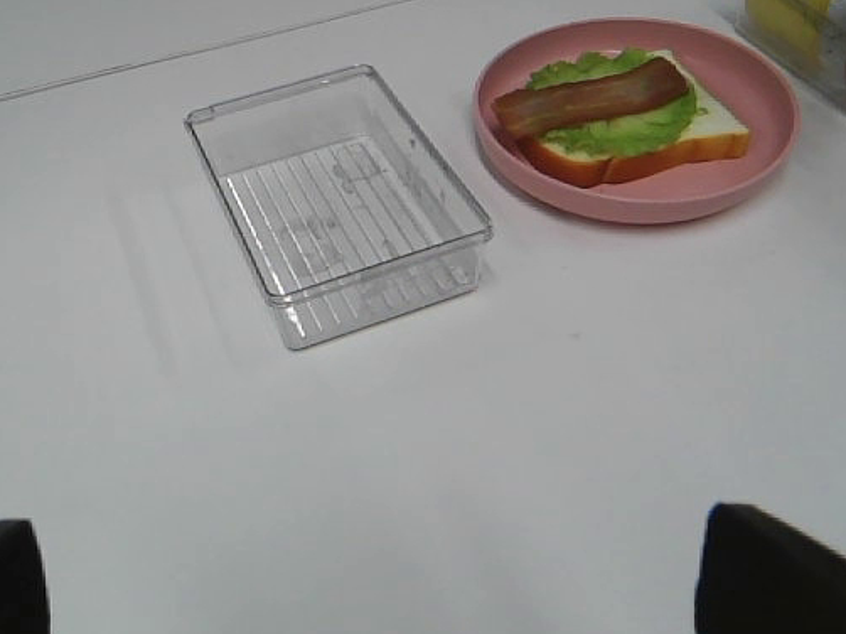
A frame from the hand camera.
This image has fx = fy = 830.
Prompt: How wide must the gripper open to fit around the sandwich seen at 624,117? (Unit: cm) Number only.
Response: 14.0

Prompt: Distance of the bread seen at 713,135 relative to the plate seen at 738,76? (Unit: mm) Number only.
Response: 82

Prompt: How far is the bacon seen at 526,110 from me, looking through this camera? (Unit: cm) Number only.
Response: 55.2

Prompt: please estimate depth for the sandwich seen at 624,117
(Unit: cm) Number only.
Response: 54.9

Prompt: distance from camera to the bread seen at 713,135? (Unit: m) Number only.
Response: 0.539

